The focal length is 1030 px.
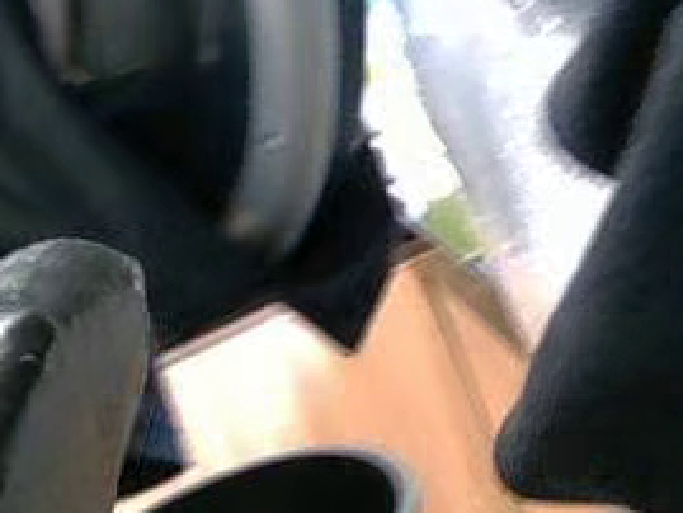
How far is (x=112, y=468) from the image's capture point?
86 millimetres

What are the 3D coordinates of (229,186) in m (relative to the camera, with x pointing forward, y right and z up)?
(0.448, -0.047, 0.030)

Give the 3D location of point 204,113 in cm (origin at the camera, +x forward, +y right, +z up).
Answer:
(43.4, -5.6, 6.0)

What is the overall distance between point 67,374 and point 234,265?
37.8 centimetres

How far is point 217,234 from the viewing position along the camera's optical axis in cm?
45.0

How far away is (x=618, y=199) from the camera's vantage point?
7.1cm

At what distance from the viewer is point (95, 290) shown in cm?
8.5

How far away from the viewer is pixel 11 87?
1.381 ft

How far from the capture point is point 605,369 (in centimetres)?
7.3

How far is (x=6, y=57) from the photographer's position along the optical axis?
0.416 meters

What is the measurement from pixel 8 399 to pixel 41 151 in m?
0.377

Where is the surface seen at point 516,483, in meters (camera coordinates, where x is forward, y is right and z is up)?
(0.084, 0.014, -0.019)

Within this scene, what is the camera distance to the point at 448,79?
380 mm

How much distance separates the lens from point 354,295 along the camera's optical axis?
44.9 cm
